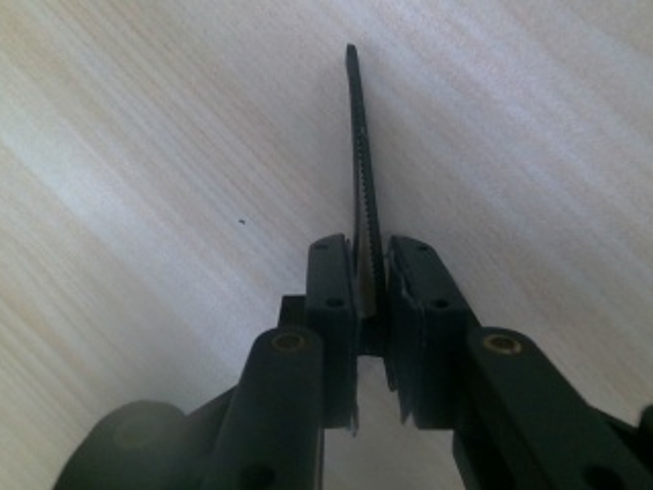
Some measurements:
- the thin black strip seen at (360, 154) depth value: 10.3cm.
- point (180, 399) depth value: 13.2cm.
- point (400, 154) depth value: 10.4cm.
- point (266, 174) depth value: 11.0cm.
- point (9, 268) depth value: 13.1cm.
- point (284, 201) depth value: 11.1cm.
